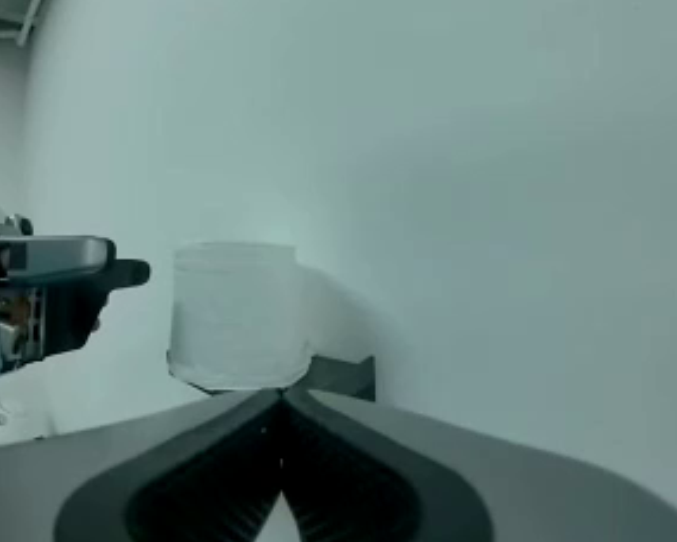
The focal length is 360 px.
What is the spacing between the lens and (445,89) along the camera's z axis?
0.727 ft

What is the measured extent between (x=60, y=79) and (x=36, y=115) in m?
0.518

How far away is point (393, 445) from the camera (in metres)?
0.080

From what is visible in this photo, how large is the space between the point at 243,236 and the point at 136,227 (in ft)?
0.925

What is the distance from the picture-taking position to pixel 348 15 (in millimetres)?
254

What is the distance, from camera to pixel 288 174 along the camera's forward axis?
0.314 m

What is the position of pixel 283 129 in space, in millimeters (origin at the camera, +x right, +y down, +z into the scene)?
(-49, -130, 311)

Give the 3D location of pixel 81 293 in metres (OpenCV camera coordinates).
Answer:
(-0.214, 0.025, 0.260)

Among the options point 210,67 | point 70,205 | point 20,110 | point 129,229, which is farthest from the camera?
point 20,110

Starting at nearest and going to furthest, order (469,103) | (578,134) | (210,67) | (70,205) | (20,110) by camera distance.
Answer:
(578,134) < (469,103) < (210,67) < (70,205) < (20,110)

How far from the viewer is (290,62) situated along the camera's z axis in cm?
29.6

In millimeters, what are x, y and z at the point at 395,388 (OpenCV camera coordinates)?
(44, 90, 275)

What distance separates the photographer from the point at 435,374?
10.01 inches

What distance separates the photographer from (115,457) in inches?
2.48

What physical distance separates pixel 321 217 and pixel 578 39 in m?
0.224

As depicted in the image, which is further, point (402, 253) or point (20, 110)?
point (20, 110)

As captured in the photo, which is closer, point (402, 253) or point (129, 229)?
point (402, 253)

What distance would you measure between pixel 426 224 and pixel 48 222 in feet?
4.202

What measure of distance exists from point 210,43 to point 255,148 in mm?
173

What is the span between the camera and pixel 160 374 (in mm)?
519

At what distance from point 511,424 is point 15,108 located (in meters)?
2.548

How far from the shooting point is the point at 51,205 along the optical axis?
37.55 inches

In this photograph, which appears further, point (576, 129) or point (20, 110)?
point (20, 110)
